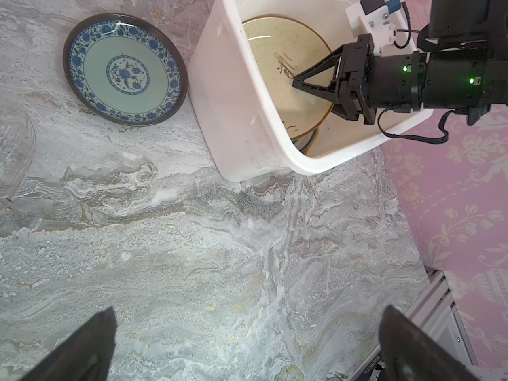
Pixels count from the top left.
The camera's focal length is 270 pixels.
- If I want the fingers aimed exactly at the plastic bin near (223, 98), how do I shift them without going forward? Roughly is fine.
- Left: 1 inch, up: 0 inches.
- Right or left: which way to slide the gripper toward the blue-patterned plate near (124, 74)?
- Left.
- how much further forward from fingertips to the blue-patterned plate near (124, 74)
Roughly is fine.
- 13 inches.
